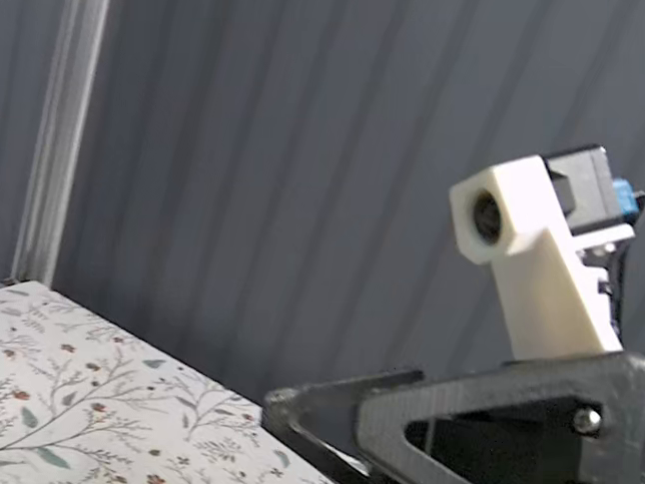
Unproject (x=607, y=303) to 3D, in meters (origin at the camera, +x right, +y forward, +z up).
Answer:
(0.100, 0.292, -0.024)

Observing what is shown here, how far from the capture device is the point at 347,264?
74.5cm

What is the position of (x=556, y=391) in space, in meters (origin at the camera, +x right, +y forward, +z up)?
(0.063, 0.216, -0.041)

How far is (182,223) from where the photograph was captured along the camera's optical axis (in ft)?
2.592

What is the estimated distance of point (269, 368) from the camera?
0.782 m

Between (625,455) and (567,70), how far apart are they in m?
0.512

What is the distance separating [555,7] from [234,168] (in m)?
0.313

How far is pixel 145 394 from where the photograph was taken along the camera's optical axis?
65.2cm

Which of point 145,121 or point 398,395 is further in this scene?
point 145,121

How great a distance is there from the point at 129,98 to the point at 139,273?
0.194 meters

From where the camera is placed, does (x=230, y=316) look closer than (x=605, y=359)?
No

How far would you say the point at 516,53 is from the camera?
686 millimetres

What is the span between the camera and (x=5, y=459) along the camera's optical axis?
18.62 inches

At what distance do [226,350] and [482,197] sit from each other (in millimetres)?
539

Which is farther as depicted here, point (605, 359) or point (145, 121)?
point (145, 121)

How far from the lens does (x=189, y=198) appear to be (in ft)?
2.575

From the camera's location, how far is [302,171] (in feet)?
2.446

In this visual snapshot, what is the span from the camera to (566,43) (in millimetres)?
676

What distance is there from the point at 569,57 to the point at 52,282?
608 mm

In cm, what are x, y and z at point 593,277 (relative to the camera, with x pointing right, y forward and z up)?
(9.3, 28.7, -1.5)

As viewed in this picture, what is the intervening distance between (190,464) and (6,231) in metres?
0.404
